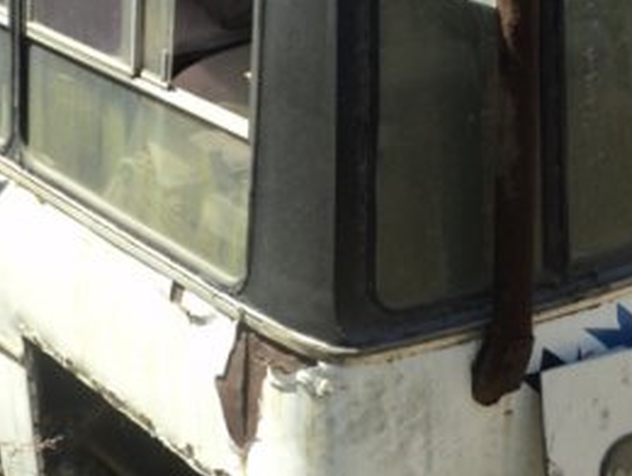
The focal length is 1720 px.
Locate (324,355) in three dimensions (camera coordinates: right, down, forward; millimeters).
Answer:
(18, 253, 3720)

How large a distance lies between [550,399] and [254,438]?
0.68 meters

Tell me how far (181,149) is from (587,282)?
1002mm

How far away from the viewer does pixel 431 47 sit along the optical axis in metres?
3.73

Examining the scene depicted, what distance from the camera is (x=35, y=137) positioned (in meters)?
4.74

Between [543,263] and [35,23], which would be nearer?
[543,263]

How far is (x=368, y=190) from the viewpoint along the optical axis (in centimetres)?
367

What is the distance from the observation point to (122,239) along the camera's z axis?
4.33 m

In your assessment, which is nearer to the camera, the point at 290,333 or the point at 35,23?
the point at 290,333

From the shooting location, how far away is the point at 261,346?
3.86 m

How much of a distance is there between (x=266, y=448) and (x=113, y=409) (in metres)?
0.96

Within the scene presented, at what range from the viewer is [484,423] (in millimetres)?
3949

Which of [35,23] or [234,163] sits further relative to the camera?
[35,23]

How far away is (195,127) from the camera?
407cm

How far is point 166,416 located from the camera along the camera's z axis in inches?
167

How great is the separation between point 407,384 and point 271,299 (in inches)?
13.8

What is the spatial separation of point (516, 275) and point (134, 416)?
1.14m

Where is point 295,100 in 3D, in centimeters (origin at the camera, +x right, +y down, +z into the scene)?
(-4, -29, 367)

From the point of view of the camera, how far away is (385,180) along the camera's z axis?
370cm

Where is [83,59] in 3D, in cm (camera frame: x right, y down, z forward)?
(-61, -47, 448)

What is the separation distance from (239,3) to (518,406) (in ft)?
4.10
